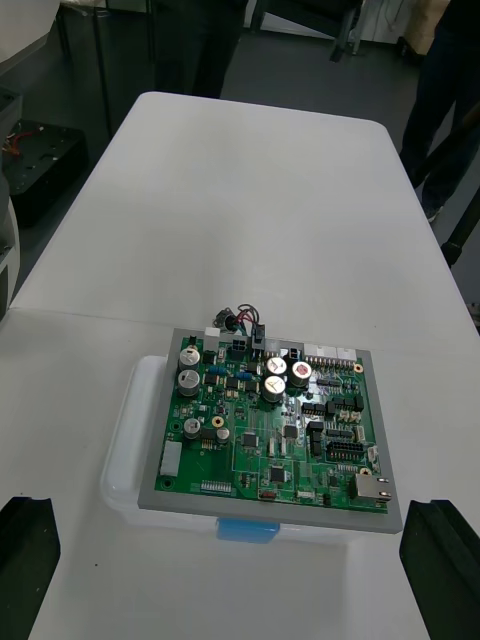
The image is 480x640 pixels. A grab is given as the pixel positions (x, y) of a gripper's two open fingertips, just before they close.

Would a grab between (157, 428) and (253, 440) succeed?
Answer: Yes

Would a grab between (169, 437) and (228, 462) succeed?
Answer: No

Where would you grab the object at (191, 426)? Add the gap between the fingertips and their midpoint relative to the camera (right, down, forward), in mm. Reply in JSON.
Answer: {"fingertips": [[188, 412], [221, 459]], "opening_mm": 46, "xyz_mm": [-23, 89, 305]}

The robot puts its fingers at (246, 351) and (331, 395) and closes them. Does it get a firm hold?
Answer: No

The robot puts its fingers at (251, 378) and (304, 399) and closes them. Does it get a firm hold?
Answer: Yes

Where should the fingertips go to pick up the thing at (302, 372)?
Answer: [[246, 380], [323, 387]]

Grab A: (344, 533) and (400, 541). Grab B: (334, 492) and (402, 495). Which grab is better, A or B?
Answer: B

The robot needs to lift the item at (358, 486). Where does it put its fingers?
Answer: [[364, 464], [372, 519]]

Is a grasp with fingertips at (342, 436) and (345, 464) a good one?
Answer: Yes

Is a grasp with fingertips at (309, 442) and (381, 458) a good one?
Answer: Yes

